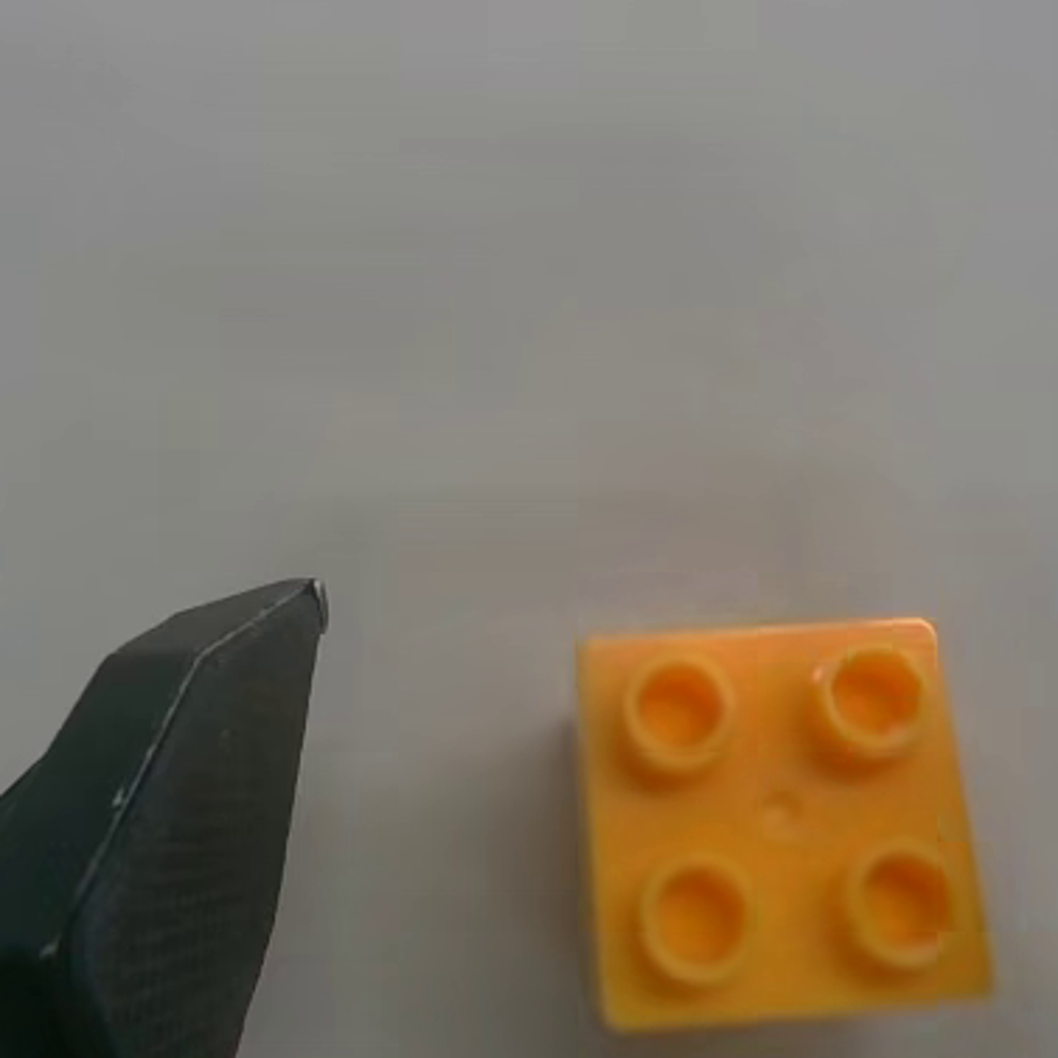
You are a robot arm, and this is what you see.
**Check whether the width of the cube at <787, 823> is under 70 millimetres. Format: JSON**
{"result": true}

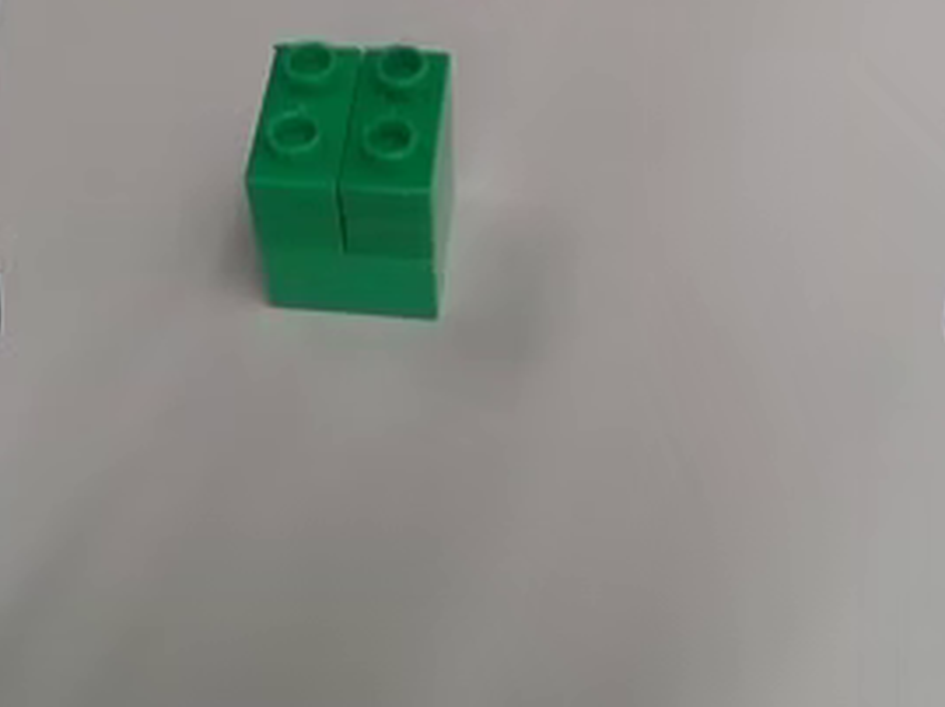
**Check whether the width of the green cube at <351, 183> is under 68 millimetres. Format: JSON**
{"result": true}

